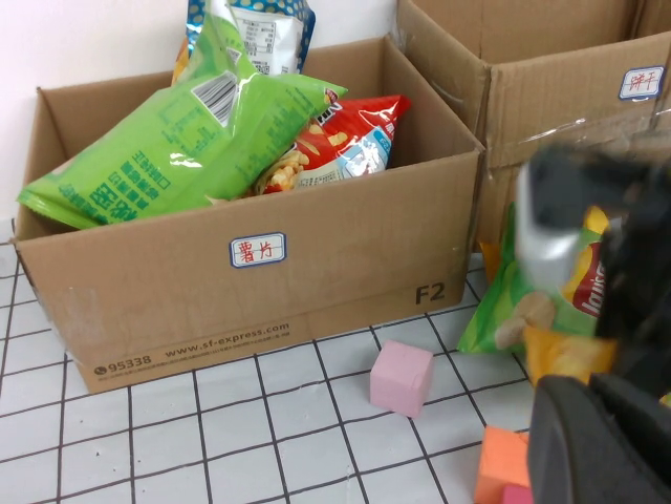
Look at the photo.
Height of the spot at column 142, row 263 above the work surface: 12.1 centimeters
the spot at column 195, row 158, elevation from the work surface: 17.1 centimeters
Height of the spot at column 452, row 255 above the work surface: 6.1 centimeters
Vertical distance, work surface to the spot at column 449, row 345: 0.0 centimeters
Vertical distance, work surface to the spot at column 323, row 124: 12.1 centimeters
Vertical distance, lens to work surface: 38.4 centimeters
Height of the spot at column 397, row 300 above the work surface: 2.5 centimeters
